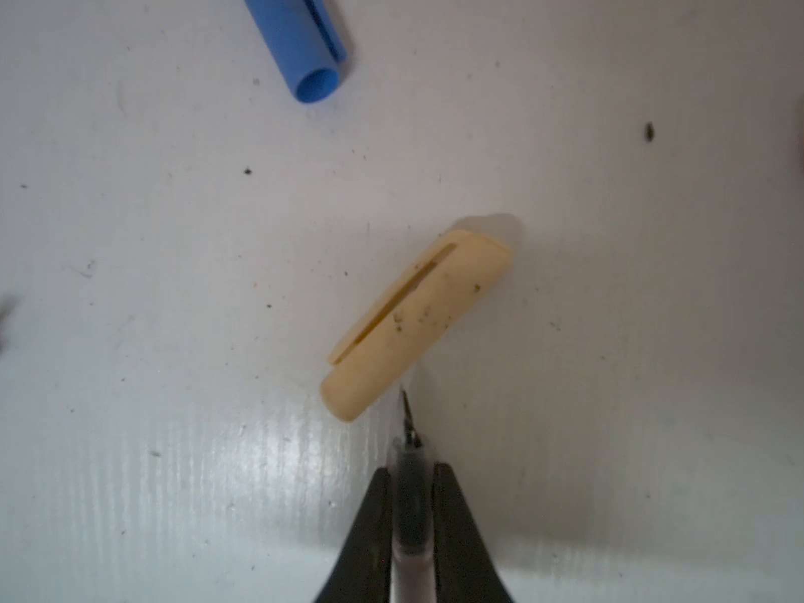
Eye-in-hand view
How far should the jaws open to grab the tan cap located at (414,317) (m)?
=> about 0.018 meters
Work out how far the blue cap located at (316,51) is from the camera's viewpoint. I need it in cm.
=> about 7.9 centimeters
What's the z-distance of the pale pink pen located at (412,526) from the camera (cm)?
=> about 9.3 centimeters
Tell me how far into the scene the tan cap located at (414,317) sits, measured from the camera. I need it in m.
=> about 0.083 meters
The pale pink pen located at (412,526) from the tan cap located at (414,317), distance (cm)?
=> about 5.6 centimeters
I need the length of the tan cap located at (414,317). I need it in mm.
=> about 57 millimeters
